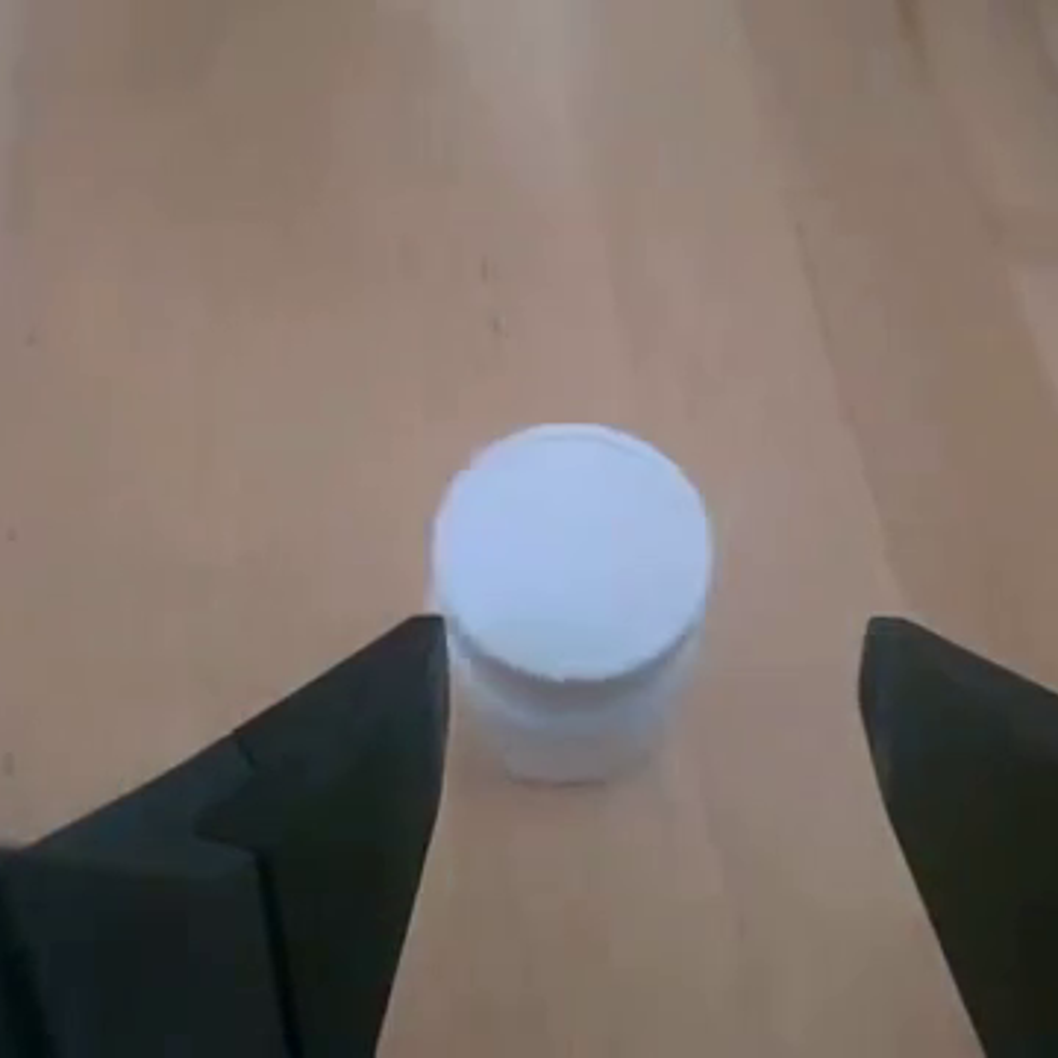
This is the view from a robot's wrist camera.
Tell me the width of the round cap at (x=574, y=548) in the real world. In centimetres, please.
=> 3.5 cm
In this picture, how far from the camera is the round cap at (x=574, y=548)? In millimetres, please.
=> 120 mm
